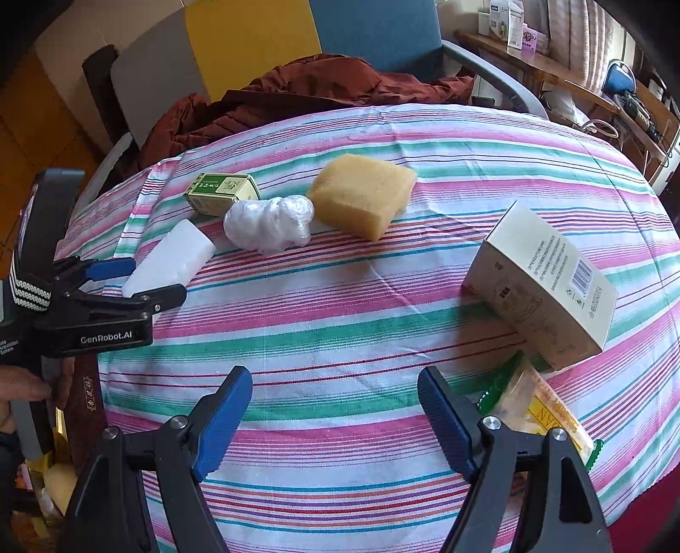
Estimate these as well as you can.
> Determine whether the beige carton at (544, 285) is positioned farther from the camera than the green box at (221, 192).
no
> Determine whether the spot at pixel (289, 101) is positioned farther from the camera than the spot at pixel (222, 190).
yes
> Determine whether the spot at pixel (420, 495) is positioned farther from the camera than the white block at (174, 255).
no
> Determine whether the spot at pixel (240, 220) is positioned farther from the camera than the spot at pixel (516, 225).
yes
> Determine whether the spot at pixel (247, 136) is positioned farther from the camera than the spot at pixel (497, 263).
yes
